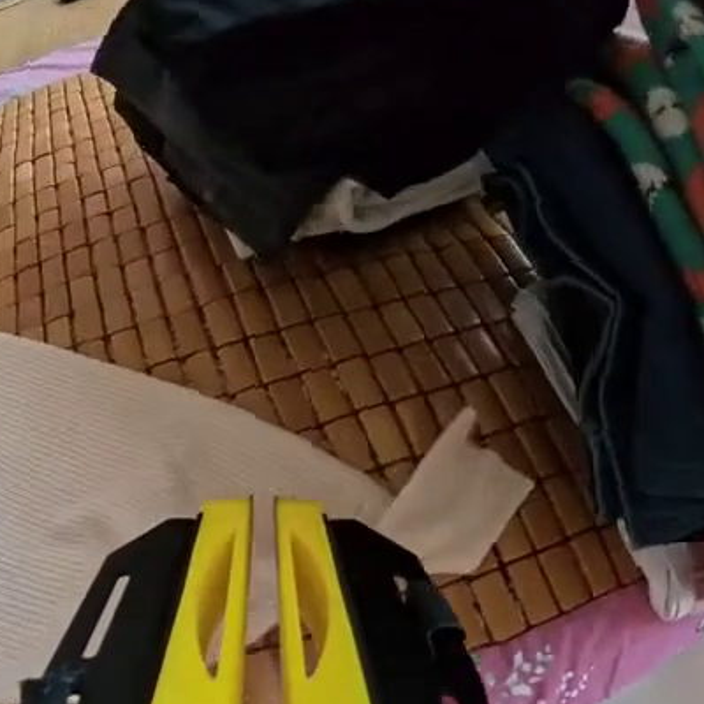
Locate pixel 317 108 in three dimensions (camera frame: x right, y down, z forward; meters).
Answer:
(-0.013, -0.120, 0.238)

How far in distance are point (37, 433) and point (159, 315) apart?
0.446 feet

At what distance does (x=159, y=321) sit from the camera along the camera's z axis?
1.265 ft

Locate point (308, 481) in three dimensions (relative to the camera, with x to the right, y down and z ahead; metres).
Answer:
(-0.027, 0.081, 0.308)

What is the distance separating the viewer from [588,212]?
24.9 centimetres

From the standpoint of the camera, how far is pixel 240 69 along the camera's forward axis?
0.23 meters

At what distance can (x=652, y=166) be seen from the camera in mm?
232

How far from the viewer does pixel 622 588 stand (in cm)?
30.0

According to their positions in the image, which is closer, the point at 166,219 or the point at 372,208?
the point at 372,208

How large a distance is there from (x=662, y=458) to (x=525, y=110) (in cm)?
19.0

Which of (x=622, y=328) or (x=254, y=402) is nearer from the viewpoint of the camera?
(x=622, y=328)

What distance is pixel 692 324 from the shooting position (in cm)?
21.2

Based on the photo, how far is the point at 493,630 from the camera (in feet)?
0.90

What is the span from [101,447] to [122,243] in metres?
0.22

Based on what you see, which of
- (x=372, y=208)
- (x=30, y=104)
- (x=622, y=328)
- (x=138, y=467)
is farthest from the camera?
(x=30, y=104)

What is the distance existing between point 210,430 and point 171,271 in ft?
0.56

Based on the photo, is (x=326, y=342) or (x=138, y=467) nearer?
(x=138, y=467)

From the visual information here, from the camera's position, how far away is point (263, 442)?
318 mm

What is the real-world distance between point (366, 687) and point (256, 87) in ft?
0.85

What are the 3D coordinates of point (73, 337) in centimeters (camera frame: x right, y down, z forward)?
(-22.6, -2.3, 37.4)

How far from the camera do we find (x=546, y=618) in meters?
0.28

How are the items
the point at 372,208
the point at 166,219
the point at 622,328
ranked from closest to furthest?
1. the point at 622,328
2. the point at 372,208
3. the point at 166,219

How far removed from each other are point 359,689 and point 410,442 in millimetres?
281
